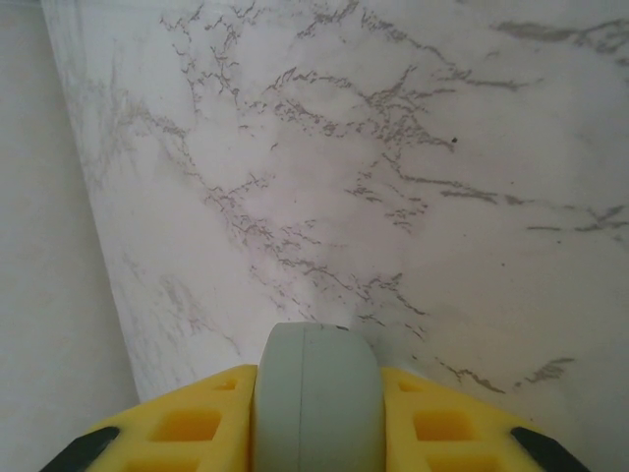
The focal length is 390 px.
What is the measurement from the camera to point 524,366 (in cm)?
7.5

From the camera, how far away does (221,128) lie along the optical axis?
0.156m

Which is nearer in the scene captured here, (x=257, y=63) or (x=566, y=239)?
(x=566, y=239)

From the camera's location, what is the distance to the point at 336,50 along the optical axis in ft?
0.315

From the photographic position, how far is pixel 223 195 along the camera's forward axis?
17.0 cm

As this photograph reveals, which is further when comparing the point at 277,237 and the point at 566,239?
the point at 277,237

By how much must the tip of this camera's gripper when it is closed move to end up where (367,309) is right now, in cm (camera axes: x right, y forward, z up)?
(1.3, 1.5, 1.5)

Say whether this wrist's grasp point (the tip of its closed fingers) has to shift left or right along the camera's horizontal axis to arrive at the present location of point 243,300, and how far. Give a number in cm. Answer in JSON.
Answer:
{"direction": "left", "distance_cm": 3.5}

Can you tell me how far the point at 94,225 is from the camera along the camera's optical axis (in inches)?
22.49

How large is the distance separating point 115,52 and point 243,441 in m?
0.278

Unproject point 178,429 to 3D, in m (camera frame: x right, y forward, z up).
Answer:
(-0.026, 0.071, -0.036)

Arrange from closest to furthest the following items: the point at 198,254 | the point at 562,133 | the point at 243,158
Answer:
the point at 562,133 < the point at 243,158 < the point at 198,254

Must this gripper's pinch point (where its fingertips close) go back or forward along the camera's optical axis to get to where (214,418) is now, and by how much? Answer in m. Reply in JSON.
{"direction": "back", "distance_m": 0.026}

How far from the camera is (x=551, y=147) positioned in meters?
0.062

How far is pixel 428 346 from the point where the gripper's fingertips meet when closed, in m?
0.028

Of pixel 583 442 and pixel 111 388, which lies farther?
pixel 111 388

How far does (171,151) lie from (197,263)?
6.3cm

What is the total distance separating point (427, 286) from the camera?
0.090m

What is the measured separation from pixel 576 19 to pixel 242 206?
0.405 ft

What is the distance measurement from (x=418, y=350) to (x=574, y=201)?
0.052m

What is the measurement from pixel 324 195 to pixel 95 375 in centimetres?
62.2

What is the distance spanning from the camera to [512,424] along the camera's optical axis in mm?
64

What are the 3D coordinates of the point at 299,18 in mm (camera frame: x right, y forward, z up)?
(-5, 104, 59)

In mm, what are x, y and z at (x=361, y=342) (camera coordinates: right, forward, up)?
(10, 85, -24)

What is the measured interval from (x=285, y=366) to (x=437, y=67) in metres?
0.066

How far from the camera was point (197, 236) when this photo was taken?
0.209 m

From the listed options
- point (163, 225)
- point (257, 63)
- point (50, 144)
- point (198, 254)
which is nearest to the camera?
point (257, 63)
